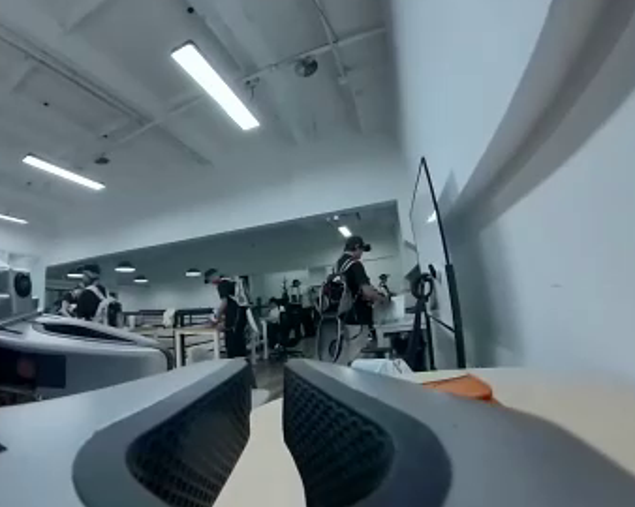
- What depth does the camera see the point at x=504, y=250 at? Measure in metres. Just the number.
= 1.32
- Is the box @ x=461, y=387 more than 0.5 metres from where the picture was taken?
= yes
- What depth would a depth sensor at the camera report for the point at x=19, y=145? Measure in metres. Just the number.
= 2.74
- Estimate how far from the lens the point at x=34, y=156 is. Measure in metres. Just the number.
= 2.16
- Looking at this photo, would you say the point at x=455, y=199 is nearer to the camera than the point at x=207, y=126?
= yes
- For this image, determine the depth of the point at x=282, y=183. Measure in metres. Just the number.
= 3.84
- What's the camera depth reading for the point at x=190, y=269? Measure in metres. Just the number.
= 5.17
